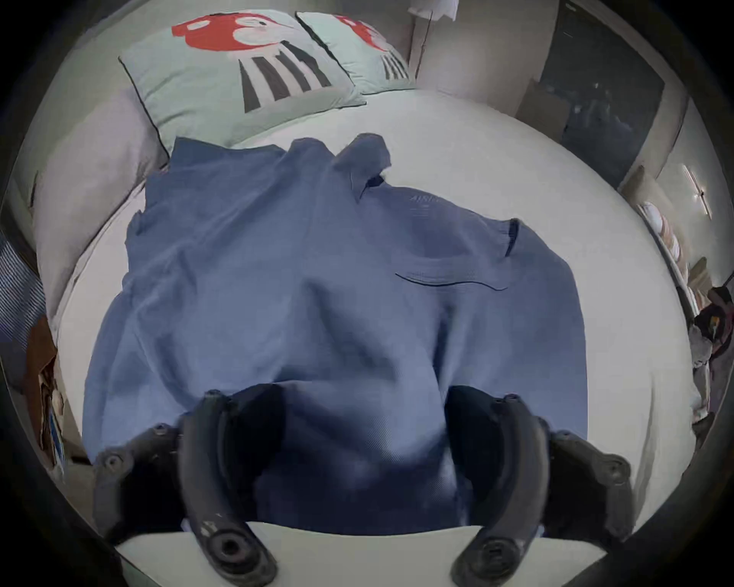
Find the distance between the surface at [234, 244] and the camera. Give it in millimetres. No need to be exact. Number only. 156
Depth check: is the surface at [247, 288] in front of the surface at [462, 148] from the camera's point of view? yes
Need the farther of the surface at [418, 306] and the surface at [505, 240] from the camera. surface at [505, 240]
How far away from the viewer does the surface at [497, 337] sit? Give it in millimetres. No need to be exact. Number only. 149
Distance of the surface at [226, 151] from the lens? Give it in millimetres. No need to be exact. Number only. 213
